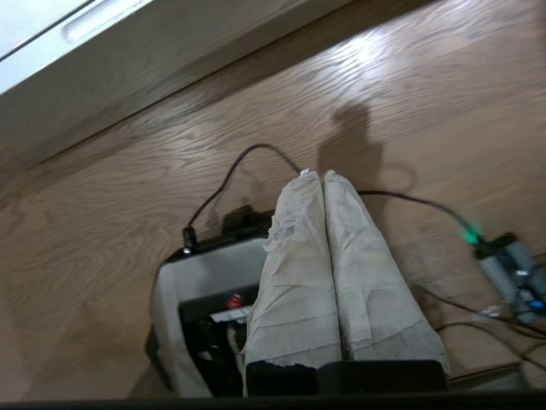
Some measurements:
Q: distance from camera to pixel <94, 269>? [meters] No need to be exact.
A: 1.17 m
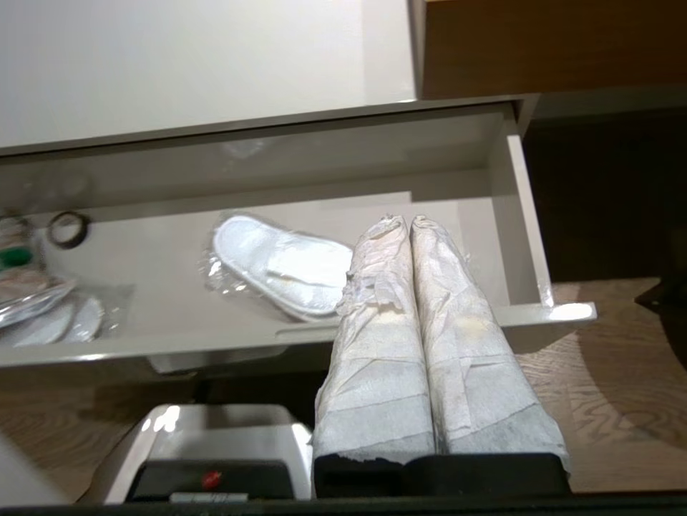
Q: distance from camera to pixel <373, 83>? [meters] No need to be exact.
A: 0.61 m
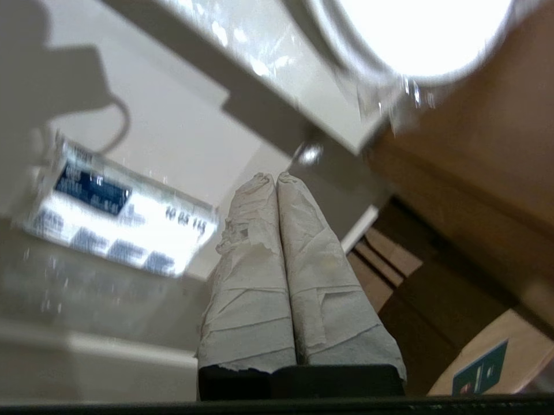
Q: distance from camera to pixel <276, 138>? [meters] No need to be exact.
A: 0.49 m
